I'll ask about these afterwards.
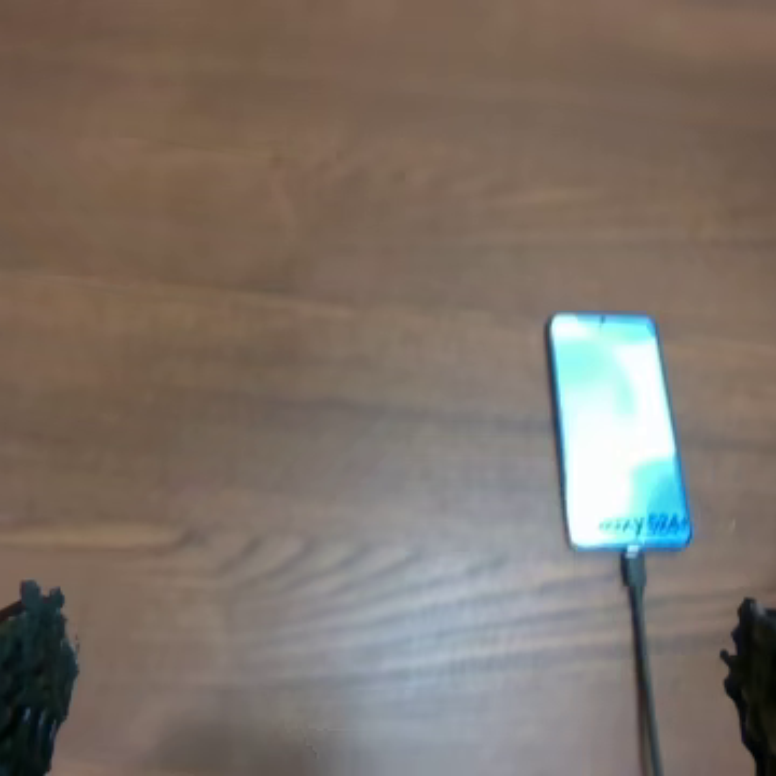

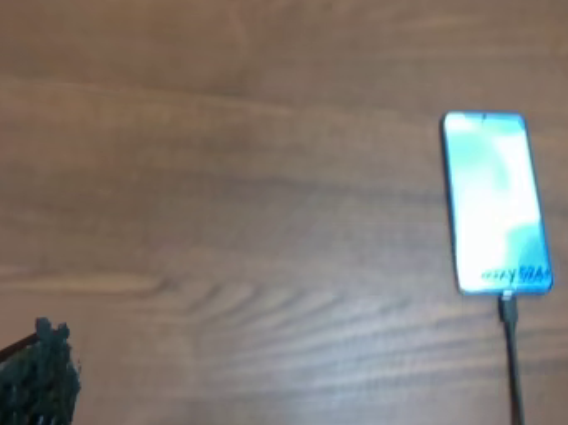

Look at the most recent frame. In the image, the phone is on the right.
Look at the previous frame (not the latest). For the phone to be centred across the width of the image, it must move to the left.
